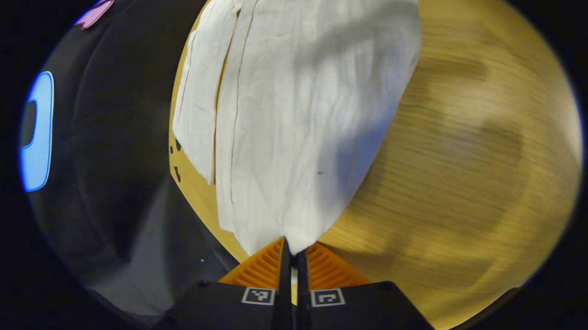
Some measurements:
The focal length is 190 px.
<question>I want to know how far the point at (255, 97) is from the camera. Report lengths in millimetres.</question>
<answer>157 mm.</answer>
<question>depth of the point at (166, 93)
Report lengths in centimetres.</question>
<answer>The point at (166, 93) sits about 40.7 cm away.</answer>
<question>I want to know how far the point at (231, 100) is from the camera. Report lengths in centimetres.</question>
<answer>It's 18.5 cm away.</answer>
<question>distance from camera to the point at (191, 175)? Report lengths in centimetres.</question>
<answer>The camera is 32.4 cm from the point at (191, 175).</answer>
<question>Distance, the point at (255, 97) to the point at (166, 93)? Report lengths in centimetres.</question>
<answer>That's roughly 44.2 cm.</answer>
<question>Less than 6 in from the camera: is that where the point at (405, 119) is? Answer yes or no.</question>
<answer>Yes</answer>
